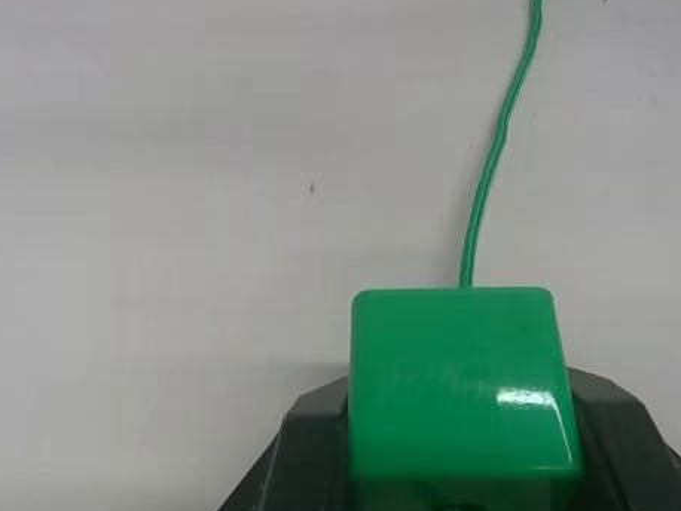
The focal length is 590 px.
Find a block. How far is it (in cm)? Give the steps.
Position in the image: (460, 391)
Edges: (348, 421), (573, 418)
Apparent size = √((573 − 348)² + (421 − 418)²) = 225 px
Real size ≈ 2.8 cm
Distance = focal length × real size / apparent size = 590 × 2.8 / 225 = 7.3 cm
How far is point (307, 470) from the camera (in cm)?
6.6
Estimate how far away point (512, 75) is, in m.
0.142
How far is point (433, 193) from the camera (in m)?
0.125
